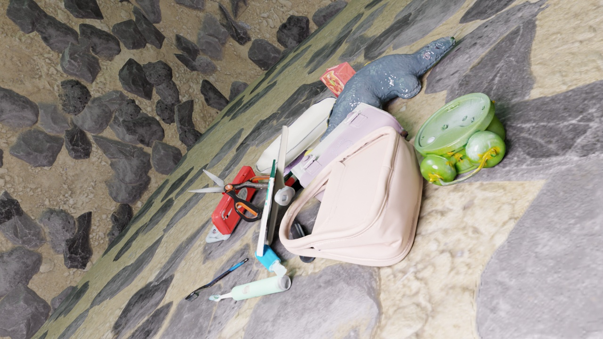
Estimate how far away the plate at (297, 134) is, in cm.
107.4
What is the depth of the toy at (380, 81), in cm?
92.3
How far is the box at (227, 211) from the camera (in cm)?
113.8
